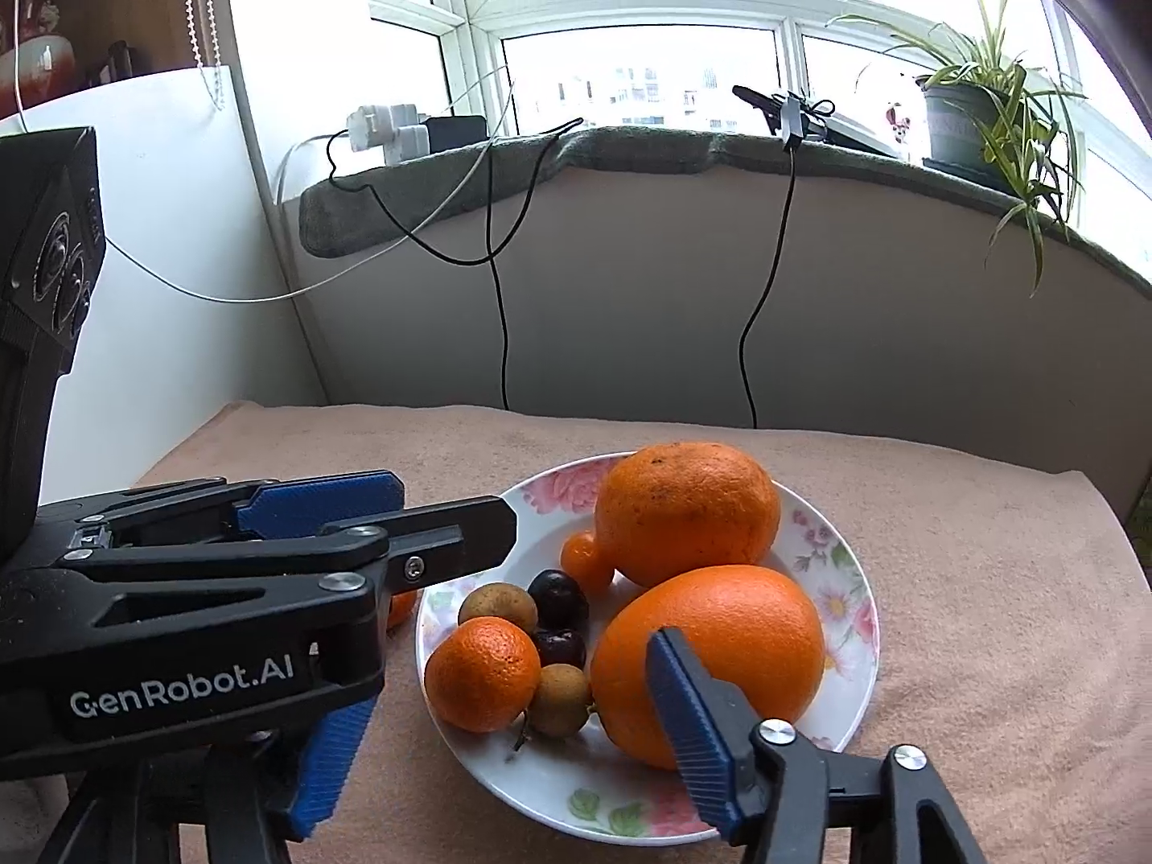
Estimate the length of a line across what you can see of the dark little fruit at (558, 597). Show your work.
Real size ≈ 2.4 cm
Edges: (548, 570), (569, 627)
Apparent size = √((569 − 548)² + (627 − 570)²) = 61 px
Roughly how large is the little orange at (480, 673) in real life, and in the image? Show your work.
Real size ≈ 3.1 cm
Edges: (446, 638), (519, 714)
Apparent size = √((519 − 446)² + (714 − 638)²) = 105 px
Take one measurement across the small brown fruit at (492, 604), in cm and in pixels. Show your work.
Real size ≈ 2.6 cm
Edges: (464, 600), (536, 610)
Apparent size = √((536 − 464)² + (610 − 600)²) = 73 px
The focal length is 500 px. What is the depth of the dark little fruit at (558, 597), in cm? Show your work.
Distance from the camera = focal length × real size / apparent size = 500 × 2.4 / 61 = 19.7 cm
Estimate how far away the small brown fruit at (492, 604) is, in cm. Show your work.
Distance from the camera = focal length × real size / apparent size = 500 × 2.6 / 73 = 17.8 cm
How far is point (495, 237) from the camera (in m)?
0.399
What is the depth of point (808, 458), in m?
0.264
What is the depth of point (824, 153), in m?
0.256
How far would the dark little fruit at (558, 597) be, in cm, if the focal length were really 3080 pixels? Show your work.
Distance from the camera = focal length × real size / apparent size = 3080 × 2.4 / 61 = 121.2 cm
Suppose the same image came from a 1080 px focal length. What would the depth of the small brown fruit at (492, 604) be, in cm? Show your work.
Distance from the camera = focal length × real size / apparent size = 1080 × 2.6 / 73 = 38.5 cm
